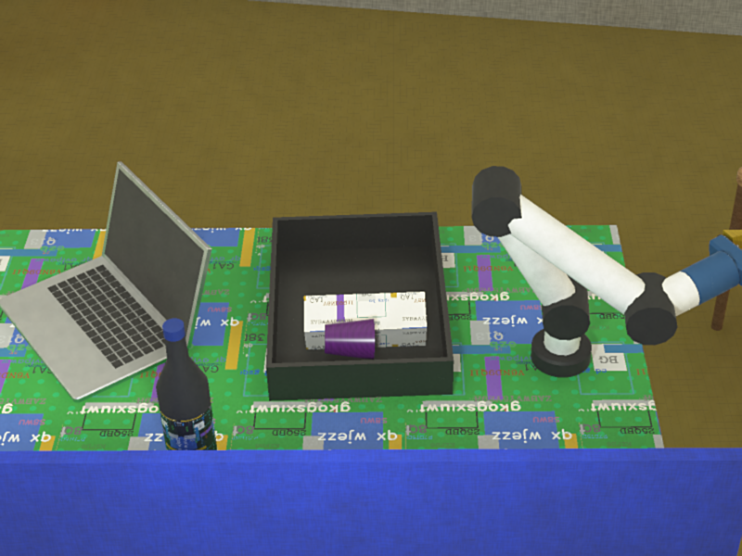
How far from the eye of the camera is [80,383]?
2.200 meters

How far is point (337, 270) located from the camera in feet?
7.972

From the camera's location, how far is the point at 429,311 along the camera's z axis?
2.335 m

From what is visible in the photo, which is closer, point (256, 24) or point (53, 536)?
point (53, 536)

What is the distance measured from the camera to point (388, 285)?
239.2 cm

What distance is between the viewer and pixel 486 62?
428.9 centimetres

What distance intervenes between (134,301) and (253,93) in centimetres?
191.9

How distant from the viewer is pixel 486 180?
2030 mm

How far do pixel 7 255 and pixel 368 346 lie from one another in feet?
2.523

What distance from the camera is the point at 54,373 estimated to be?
7.288 ft

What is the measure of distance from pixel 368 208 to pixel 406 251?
4.055 feet

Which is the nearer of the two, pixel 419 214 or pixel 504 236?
pixel 504 236

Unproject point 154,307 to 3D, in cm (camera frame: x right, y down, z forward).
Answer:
(-37.8, 5.1, 233.2)

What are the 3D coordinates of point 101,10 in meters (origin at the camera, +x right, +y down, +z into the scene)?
(-0.930, -0.924, 4.612)

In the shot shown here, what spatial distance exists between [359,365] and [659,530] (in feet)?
2.095

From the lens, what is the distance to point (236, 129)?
4015 millimetres

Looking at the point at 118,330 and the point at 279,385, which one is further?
the point at 118,330
